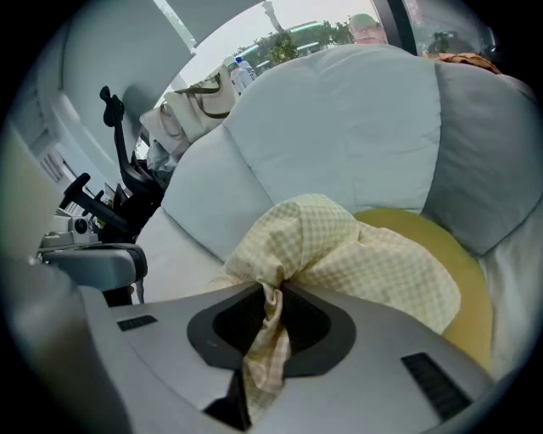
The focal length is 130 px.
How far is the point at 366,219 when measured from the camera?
0.182m

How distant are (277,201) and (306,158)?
0.095 m

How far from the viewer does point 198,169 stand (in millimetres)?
240

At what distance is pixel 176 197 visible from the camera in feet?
0.805

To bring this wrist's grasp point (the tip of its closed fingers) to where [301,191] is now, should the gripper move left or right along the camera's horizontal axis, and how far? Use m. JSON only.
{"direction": "right", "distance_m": 0.059}

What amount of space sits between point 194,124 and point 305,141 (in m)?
0.474

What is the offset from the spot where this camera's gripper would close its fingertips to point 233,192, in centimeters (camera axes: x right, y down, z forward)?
(-6.7, -10.1, 12.9)

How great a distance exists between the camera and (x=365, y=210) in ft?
0.635

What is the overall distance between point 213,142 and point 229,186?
0.124m

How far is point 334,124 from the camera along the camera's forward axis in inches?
6.65

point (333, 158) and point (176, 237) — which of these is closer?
point (333, 158)

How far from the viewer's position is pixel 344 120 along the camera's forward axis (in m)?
0.160

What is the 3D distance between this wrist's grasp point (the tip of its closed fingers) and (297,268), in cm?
3.0

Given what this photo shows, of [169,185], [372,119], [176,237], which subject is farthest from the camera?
[169,185]

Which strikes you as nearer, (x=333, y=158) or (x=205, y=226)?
(x=333, y=158)

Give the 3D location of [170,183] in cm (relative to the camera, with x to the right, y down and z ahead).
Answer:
(-26.1, -8.8, 27.0)

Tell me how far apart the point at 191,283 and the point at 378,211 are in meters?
0.341

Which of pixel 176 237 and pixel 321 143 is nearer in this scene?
pixel 321 143

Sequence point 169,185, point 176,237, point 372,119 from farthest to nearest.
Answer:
point 169,185 → point 176,237 → point 372,119

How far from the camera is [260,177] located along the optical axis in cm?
24.2

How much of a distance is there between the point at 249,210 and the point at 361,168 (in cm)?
20.8

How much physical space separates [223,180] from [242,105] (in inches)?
7.27

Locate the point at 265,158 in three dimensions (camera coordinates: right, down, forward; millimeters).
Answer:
(-14, -114, 230)

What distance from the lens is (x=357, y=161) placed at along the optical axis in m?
0.173

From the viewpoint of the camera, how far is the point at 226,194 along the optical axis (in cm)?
23.4

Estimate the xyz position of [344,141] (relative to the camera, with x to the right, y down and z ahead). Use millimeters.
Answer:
(116, -124, 172)
